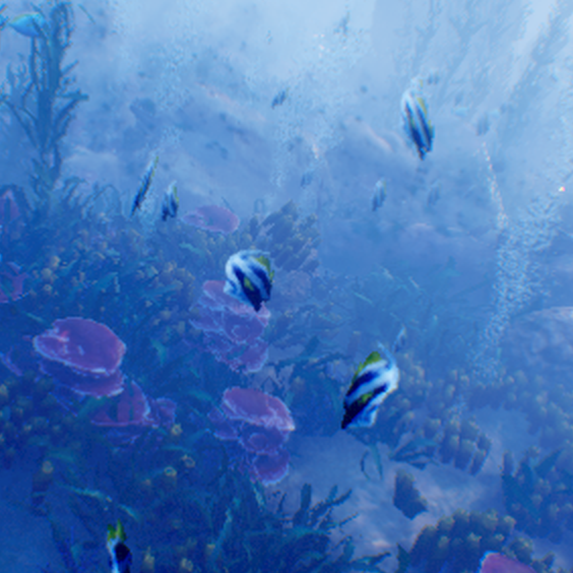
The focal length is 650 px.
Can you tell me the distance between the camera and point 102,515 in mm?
6966

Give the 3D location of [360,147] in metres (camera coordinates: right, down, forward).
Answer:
(2.10, -4.07, 19.05)

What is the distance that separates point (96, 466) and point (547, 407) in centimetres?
705

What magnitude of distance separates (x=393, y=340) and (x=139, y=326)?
3595 millimetres

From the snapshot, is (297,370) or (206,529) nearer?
(206,529)

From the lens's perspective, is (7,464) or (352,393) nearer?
(352,393)

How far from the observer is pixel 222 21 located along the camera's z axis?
4710 centimetres

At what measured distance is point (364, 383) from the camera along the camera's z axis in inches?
134

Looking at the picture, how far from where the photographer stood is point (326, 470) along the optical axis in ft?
28.5

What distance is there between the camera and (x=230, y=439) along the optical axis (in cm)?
802

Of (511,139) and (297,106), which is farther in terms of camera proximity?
(297,106)

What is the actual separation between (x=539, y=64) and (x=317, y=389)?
1525cm

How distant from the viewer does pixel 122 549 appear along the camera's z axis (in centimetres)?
342

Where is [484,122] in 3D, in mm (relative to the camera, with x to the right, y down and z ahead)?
(4189, -3513, 14184)

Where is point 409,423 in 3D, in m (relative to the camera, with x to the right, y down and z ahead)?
(1.69, 1.92, 9.34)

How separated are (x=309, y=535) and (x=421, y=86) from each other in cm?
557

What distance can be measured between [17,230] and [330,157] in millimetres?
12278

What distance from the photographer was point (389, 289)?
1187cm

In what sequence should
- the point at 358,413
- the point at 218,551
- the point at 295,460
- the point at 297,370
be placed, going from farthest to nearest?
the point at 297,370 → the point at 295,460 → the point at 218,551 → the point at 358,413

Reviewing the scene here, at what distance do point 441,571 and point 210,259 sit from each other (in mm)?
6078

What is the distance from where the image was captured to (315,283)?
1255cm

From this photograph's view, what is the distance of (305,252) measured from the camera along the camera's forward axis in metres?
11.4

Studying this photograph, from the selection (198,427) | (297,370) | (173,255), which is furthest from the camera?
(173,255)
